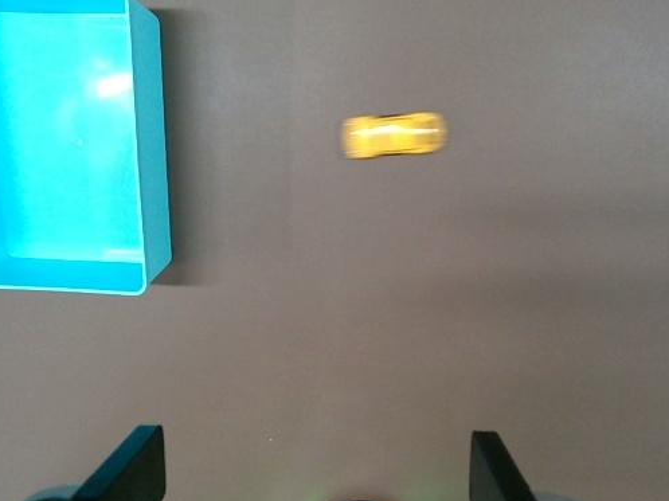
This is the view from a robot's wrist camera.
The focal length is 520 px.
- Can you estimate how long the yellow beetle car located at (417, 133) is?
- 0.124m
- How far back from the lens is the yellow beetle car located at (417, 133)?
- 0.623m
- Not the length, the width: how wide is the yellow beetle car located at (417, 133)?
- 0.044m
